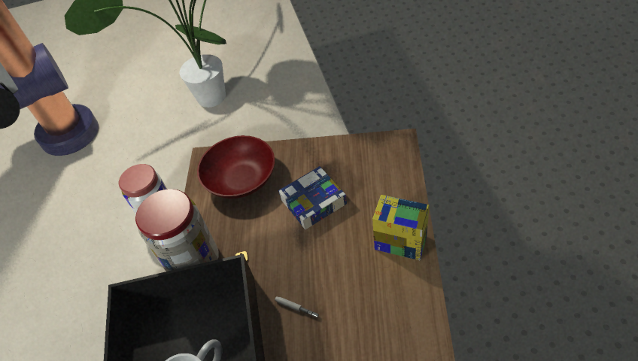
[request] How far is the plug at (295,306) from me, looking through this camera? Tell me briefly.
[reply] Somewhere near 78.4 centimetres.
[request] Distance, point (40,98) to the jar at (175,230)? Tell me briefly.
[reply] About 44.5 centimetres.
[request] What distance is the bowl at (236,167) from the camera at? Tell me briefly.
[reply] I'd say 97.5 centimetres.
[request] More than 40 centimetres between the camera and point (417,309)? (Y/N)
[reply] Y
